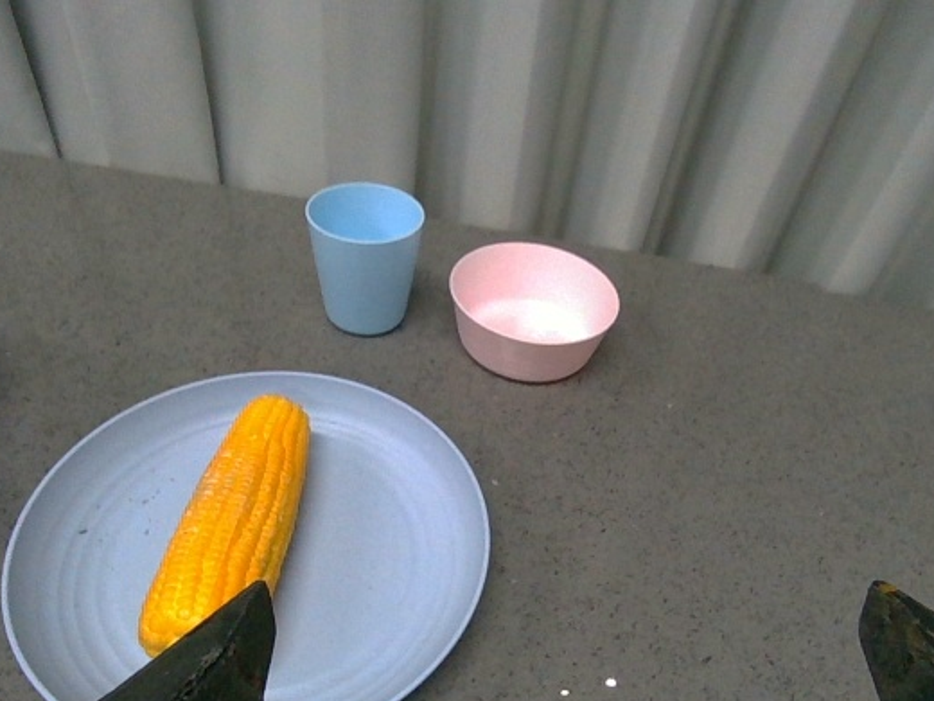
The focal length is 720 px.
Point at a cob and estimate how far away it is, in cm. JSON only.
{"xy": [236, 529], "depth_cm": 32.3}
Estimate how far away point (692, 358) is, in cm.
54.1
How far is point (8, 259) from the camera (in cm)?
51.5
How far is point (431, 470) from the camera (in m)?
0.40
